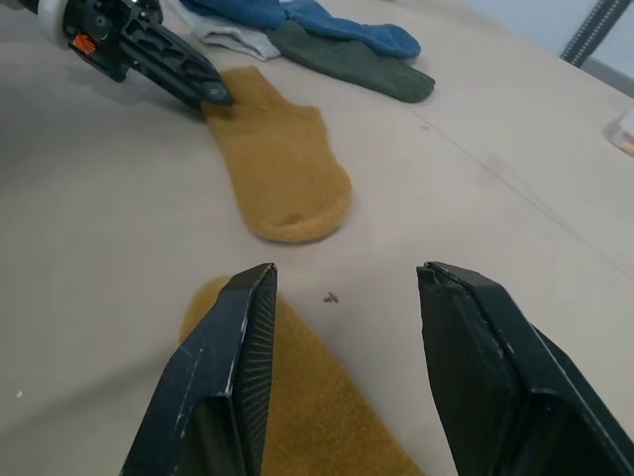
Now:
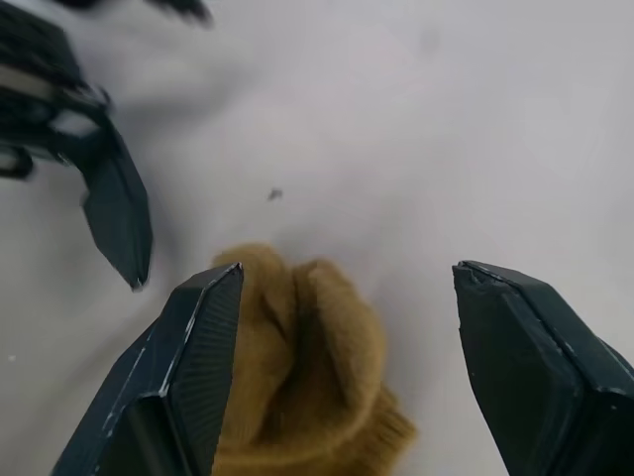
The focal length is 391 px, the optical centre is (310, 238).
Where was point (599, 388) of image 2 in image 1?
on the gripper
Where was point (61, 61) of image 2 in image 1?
moved
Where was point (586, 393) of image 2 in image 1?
on the gripper
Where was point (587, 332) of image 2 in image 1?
on the gripper
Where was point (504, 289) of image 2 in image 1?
on the gripper
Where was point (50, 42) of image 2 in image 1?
moved
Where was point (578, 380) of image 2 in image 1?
on the gripper
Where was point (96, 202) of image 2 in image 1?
moved
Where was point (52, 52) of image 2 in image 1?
moved
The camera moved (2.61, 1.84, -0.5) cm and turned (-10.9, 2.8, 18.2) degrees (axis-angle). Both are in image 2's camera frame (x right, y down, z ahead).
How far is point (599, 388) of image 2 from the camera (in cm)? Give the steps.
Match in image 1: it moves with the camera, so can't triangulate
Depth by eye ≈ 5.6 cm
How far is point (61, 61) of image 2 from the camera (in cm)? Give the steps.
Match in image 1: it moved, so can't triangulate
Depth by eye ≈ 15.2 cm
